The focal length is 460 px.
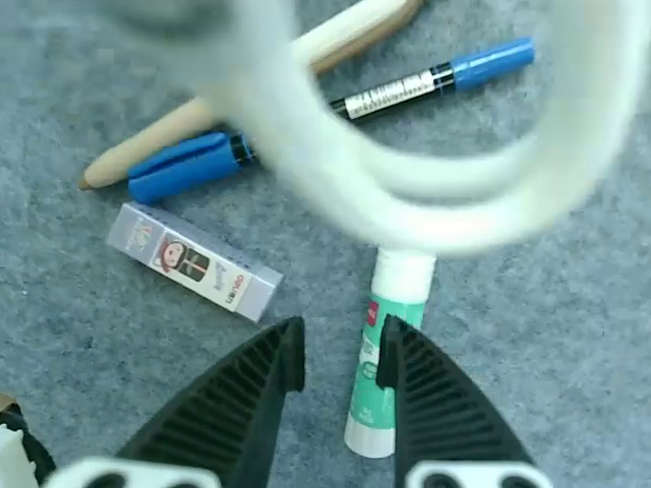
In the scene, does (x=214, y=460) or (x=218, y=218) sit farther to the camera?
(x=218, y=218)

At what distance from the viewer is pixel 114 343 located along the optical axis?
183 millimetres

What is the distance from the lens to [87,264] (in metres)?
0.176

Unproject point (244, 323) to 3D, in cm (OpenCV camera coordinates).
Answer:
(-3.6, 3.1, 17.7)

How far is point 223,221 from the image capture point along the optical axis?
0.169m

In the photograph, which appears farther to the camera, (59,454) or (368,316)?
(59,454)

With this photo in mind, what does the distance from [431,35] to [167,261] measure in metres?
0.117

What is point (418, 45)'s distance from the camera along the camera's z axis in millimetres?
152

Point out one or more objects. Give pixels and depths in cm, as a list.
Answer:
- glue stick (372,399): 16.0 cm

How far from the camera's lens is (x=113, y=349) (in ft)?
0.601

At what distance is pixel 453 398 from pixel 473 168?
0.288 ft

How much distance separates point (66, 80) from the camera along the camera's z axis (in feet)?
0.535

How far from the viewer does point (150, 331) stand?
0.181 meters

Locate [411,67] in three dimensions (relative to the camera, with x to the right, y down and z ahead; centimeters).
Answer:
(2.5, -5.9, 15.4)

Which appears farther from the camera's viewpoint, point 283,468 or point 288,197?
point 283,468

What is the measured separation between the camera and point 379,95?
0.148 m

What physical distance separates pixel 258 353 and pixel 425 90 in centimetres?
9.5

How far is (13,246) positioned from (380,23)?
159mm
